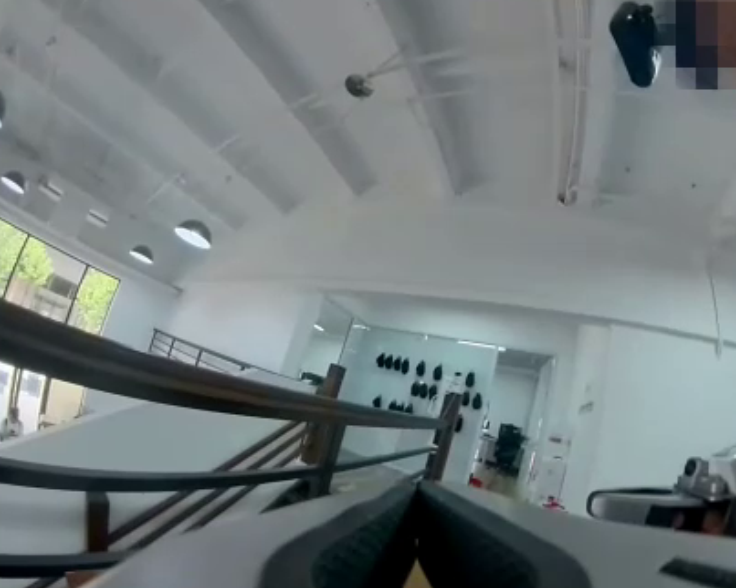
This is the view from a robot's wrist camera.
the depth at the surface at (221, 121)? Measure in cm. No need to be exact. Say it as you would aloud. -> Three hundred twenty-six centimetres
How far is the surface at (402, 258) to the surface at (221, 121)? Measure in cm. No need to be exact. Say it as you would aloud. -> Two hundred ninety-five centimetres
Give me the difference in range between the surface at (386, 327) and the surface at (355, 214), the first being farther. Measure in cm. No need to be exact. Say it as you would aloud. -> One hundred sixteen centimetres
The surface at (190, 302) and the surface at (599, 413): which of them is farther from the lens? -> The surface at (190, 302)
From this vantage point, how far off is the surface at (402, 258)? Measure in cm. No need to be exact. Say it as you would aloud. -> Three hundred four centimetres
